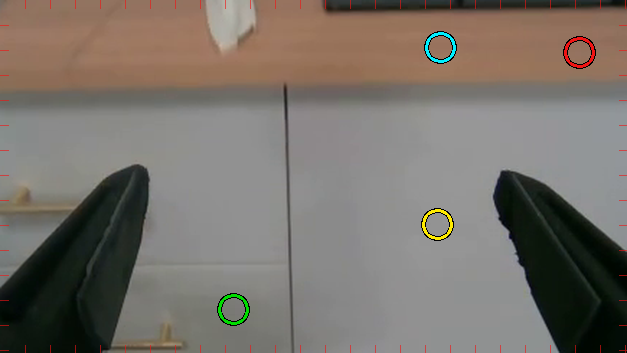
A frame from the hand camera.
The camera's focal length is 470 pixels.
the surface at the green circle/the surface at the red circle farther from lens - the surface at the green circle
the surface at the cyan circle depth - 34.8 centimeters
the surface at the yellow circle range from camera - 46.3 centimeters
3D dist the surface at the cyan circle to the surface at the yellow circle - 18.2 centimeters
